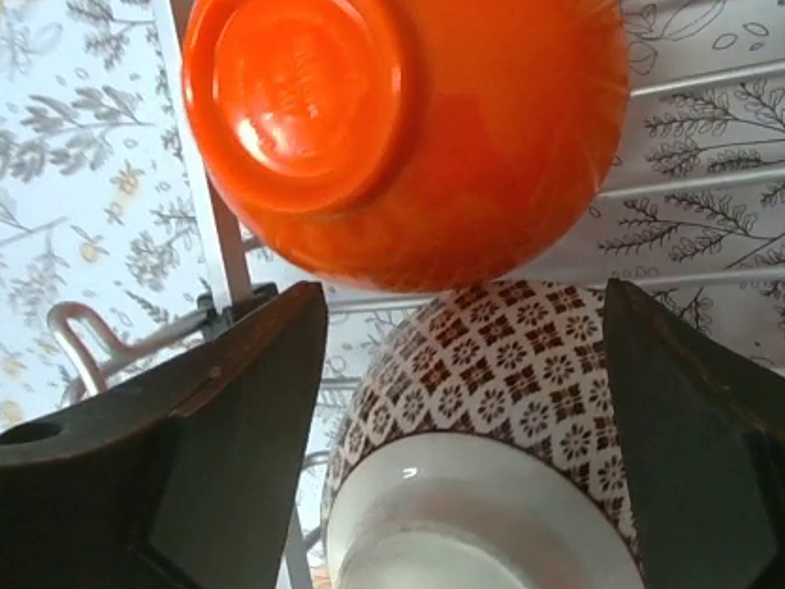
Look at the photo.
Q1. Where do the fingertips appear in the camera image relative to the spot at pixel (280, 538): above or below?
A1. above

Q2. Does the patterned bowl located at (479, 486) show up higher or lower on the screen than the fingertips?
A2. lower

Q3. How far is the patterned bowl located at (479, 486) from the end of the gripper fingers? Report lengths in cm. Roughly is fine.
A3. 4 cm

